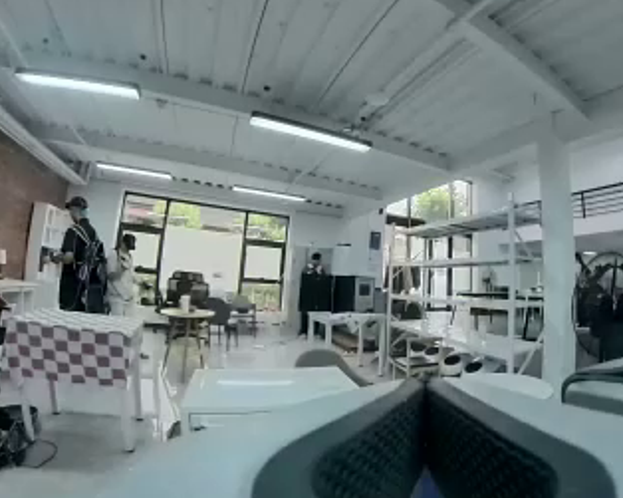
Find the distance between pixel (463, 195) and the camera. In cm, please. It's roughly 523.1 cm from the lens.
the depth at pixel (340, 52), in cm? 215.9 cm or so.
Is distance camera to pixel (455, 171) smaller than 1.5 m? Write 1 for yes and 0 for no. 0
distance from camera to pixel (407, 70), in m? About 2.059 m from the camera.
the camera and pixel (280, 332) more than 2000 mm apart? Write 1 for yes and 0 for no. 1
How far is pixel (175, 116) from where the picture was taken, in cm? About 357.6 cm from the camera.
